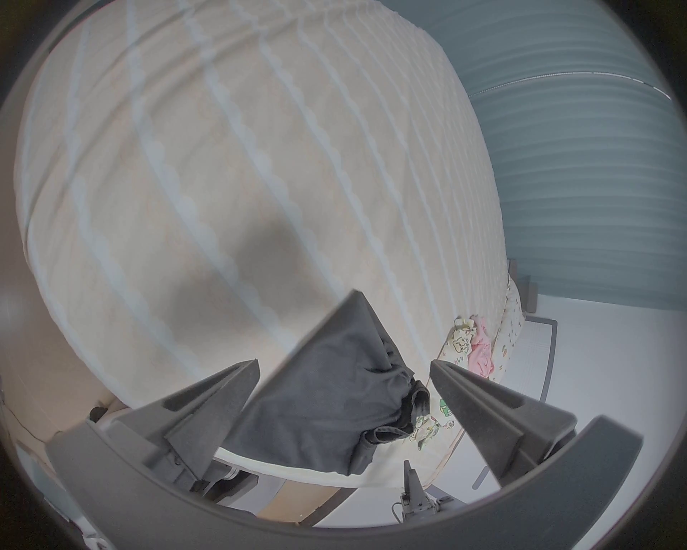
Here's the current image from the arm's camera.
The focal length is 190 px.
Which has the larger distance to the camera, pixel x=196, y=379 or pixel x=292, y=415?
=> pixel x=292, y=415
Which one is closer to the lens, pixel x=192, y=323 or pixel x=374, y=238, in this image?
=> pixel x=192, y=323
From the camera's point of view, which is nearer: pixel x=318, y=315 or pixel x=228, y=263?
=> pixel x=228, y=263
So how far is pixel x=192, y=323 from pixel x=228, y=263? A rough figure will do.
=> approximately 56 millimeters
